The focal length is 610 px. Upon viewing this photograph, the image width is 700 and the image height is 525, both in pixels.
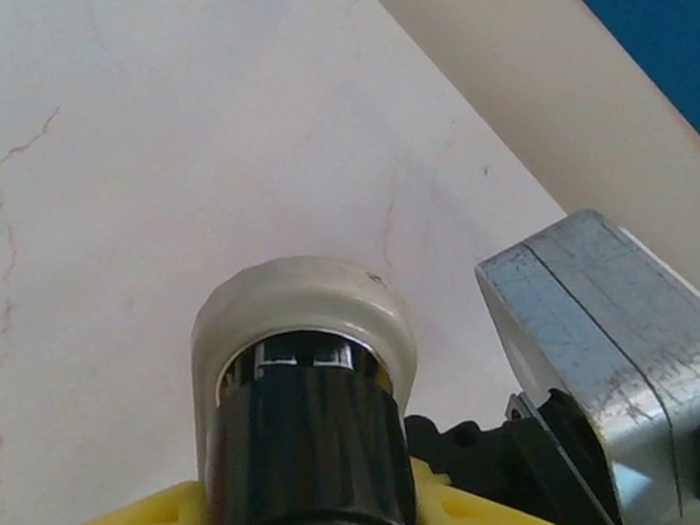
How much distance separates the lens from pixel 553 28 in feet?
2.12

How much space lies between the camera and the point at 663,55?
613 millimetres

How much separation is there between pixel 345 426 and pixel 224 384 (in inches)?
1.13

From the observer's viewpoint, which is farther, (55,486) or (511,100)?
(511,100)

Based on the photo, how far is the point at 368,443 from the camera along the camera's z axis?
0.08 metres

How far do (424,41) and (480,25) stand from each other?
0.217ft

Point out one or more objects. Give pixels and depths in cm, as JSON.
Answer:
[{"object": "silver metal magazine", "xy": [610, 353], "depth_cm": 9.0}]

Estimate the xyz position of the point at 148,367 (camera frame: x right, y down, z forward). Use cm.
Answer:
(-10.5, 5.5, 30.8)

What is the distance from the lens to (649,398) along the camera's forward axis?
0.277ft

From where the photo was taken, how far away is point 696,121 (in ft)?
2.05

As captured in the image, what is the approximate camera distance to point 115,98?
0.39 metres

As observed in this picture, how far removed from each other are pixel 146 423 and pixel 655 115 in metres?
0.58

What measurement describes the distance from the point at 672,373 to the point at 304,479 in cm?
5.2

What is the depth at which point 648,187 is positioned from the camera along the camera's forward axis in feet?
2.21

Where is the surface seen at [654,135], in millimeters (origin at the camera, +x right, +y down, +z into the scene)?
(307, -128, 648)

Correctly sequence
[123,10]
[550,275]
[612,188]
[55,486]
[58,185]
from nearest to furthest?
[550,275], [55,486], [58,185], [123,10], [612,188]

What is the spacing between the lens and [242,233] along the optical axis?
1.284ft

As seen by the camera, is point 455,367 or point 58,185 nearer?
point 58,185
